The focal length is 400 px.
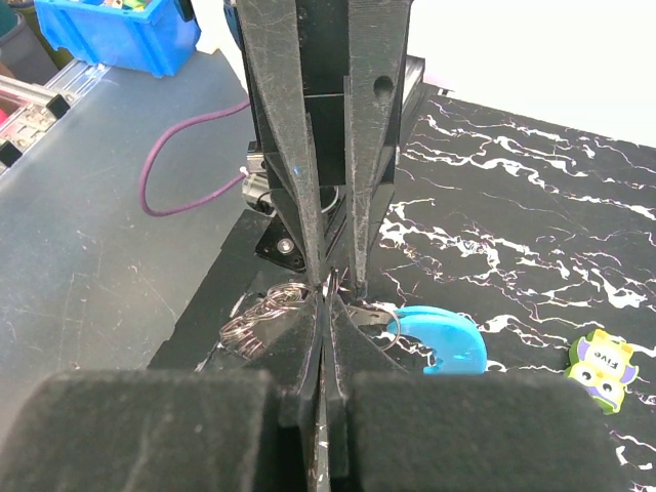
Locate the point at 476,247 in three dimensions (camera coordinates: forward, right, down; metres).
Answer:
(0.473, 0.174, -0.003)

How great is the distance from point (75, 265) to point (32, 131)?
287 millimetres

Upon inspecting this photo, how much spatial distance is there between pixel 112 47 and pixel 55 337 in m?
0.479

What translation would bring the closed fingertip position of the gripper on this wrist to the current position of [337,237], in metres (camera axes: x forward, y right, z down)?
(0.346, 0.013, -0.035)

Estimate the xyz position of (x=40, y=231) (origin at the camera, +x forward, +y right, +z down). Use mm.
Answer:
(535, -388, -25)

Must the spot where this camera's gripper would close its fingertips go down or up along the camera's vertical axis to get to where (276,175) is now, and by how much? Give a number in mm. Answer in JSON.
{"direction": "up", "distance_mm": 56}

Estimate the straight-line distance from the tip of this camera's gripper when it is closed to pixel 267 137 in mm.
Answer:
84

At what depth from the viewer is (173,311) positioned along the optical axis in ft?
1.516

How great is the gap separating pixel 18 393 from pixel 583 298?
620 millimetres

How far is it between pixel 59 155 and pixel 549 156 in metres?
0.706

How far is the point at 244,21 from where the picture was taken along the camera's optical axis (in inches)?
5.68

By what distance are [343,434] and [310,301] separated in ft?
0.278

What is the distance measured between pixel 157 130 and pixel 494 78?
0.518m

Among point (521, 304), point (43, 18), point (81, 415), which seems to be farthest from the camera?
point (43, 18)

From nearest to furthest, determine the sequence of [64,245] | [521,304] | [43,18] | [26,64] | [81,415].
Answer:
1. [81,415]
2. [521,304]
3. [64,245]
4. [43,18]
5. [26,64]

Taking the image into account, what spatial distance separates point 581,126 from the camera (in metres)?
0.552

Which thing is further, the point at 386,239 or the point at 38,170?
the point at 38,170

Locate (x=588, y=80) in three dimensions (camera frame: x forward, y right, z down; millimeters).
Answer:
(542, 355, -231)

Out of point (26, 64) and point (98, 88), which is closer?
point (98, 88)

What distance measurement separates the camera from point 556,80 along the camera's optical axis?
562mm

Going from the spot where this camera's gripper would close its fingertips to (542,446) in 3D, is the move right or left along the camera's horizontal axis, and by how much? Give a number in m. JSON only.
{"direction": "right", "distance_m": 0.017}

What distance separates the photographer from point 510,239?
475 millimetres

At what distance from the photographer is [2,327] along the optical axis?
46.8 cm

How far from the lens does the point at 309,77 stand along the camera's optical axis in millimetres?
172

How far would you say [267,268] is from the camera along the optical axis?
481 mm

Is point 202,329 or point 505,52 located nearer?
point 202,329

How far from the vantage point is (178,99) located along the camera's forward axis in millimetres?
644
